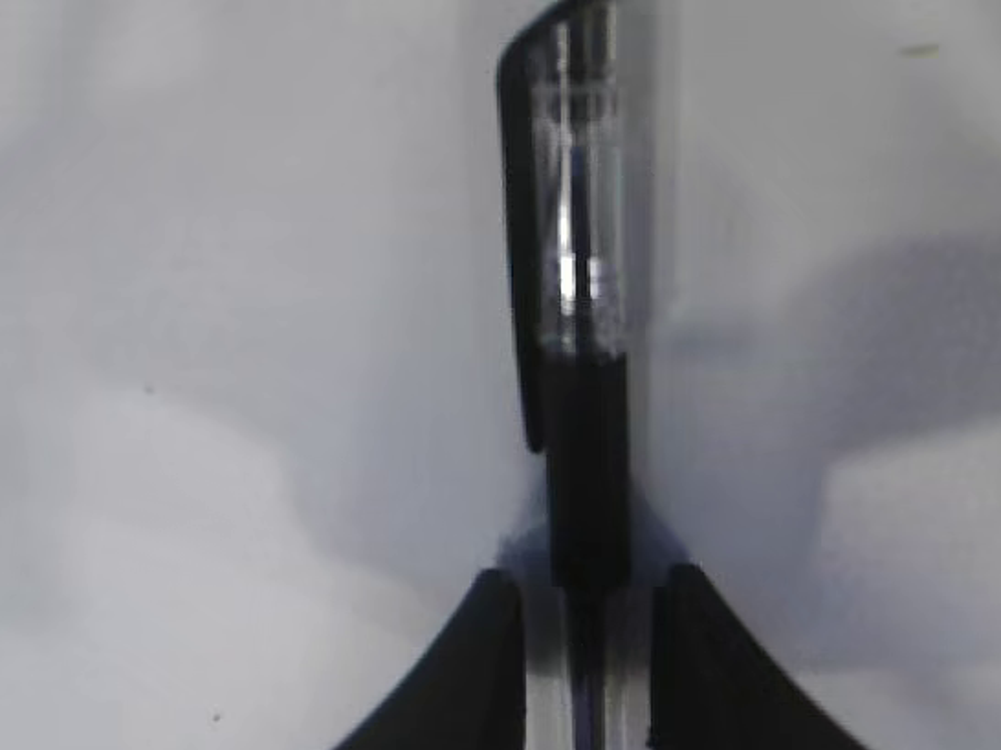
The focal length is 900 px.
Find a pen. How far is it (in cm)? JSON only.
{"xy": [556, 74], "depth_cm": 9.0}
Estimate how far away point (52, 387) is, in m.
0.116
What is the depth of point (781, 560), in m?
0.117
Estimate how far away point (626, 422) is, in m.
0.107
